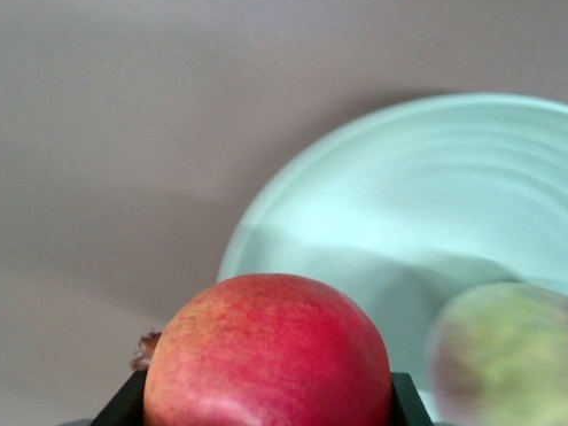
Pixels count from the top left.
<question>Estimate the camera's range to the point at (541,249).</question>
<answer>20.1 cm</answer>
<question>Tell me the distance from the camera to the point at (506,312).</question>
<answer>16.6 cm</answer>
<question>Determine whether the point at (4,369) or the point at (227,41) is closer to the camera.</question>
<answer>The point at (227,41)</answer>
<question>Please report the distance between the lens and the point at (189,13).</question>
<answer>20.6 cm</answer>
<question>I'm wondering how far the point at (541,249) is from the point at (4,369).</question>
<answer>31.9 cm</answer>
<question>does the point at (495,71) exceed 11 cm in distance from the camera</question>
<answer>Yes</answer>
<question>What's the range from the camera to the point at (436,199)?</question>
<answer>20.4 cm</answer>
